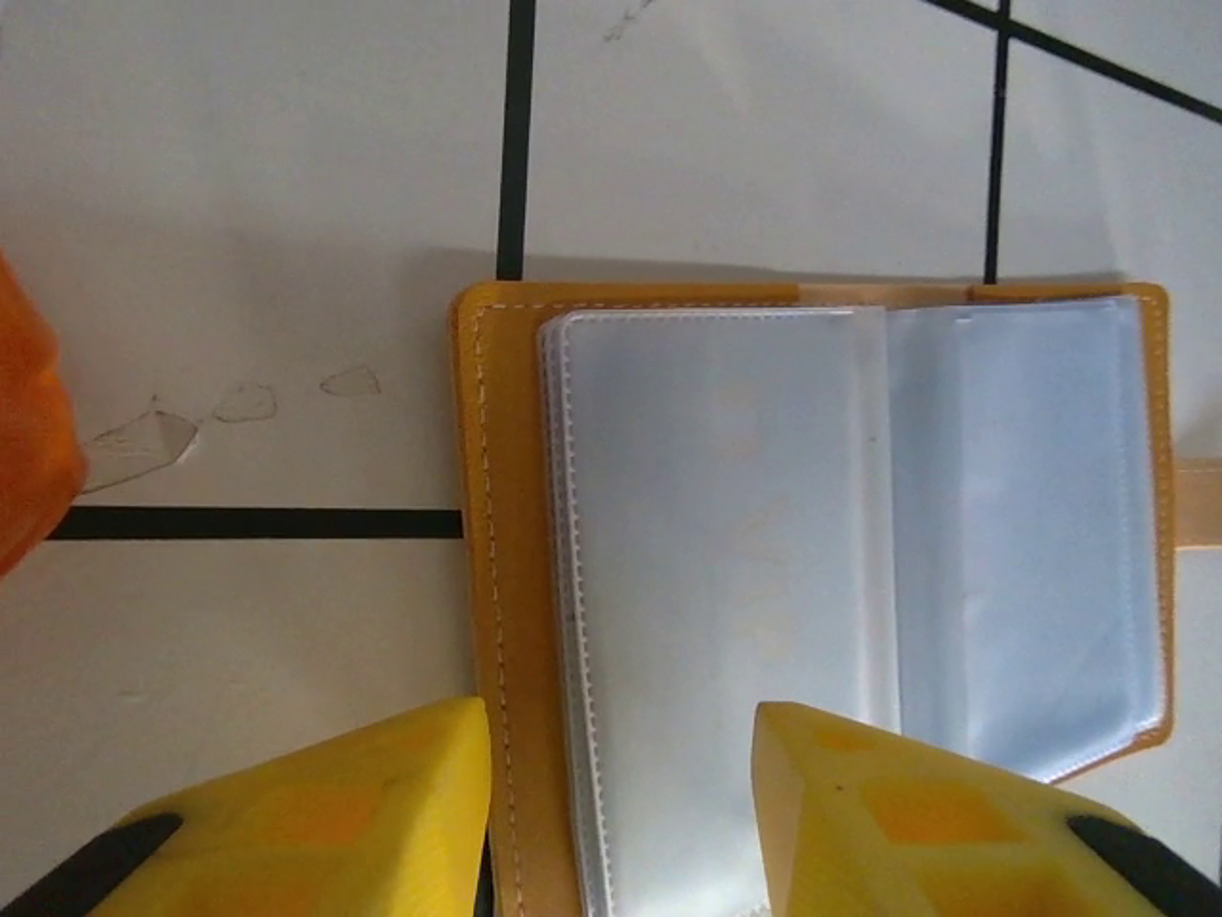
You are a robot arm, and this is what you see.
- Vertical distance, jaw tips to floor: 2.1 cm
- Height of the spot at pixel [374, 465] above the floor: 0.0 cm
